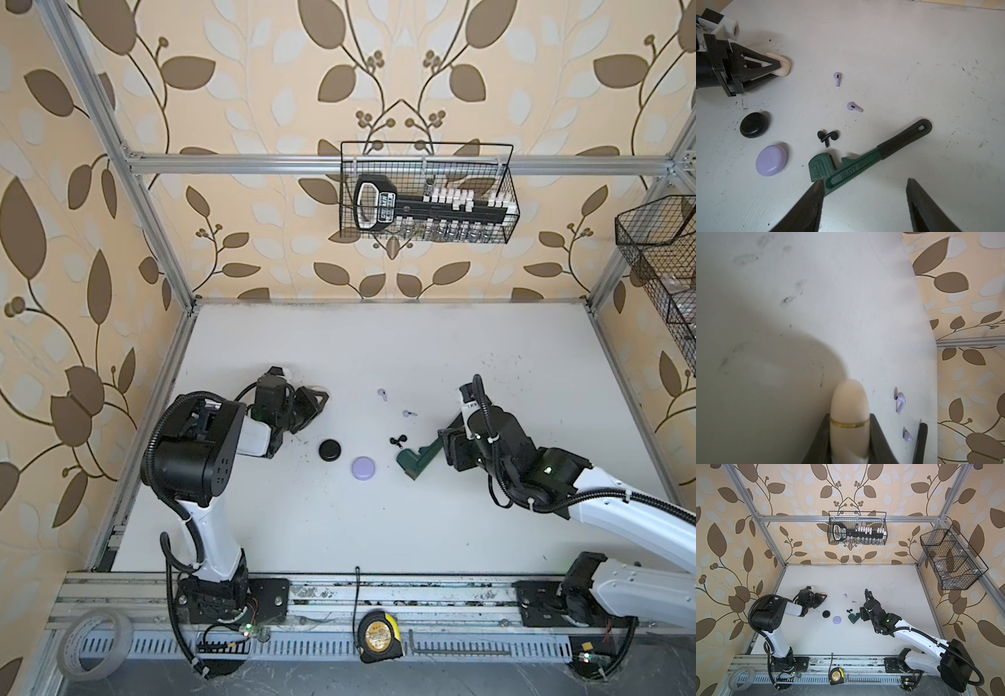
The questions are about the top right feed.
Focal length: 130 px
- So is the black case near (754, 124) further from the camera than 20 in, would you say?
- No
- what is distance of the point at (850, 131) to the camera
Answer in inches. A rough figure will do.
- The point at (850, 131) has a depth from the camera of 10 in.
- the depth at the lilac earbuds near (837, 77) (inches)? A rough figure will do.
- The camera is separated from the lilac earbuds near (837, 77) by 12 in.
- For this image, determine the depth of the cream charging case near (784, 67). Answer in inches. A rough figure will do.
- In this image, the depth of the cream charging case near (784, 67) is roughly 13 in.
